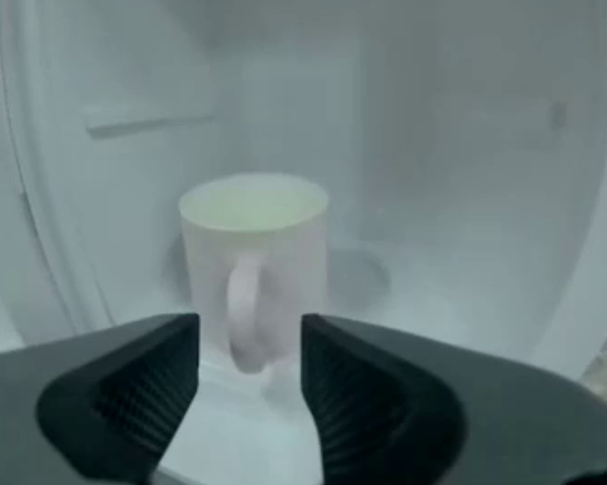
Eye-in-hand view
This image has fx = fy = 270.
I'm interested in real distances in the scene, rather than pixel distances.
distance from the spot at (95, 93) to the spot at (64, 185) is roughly 5.8 centimeters
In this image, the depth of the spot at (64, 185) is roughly 11.2 centimeters.
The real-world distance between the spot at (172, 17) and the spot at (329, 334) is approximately 23.0 centimeters.
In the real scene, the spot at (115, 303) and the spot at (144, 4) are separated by 21.2 centimeters, point to point.
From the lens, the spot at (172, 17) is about 14.7 centimeters away.
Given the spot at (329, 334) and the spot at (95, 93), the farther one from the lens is the spot at (95, 93).
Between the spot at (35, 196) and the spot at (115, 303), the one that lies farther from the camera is the spot at (115, 303).
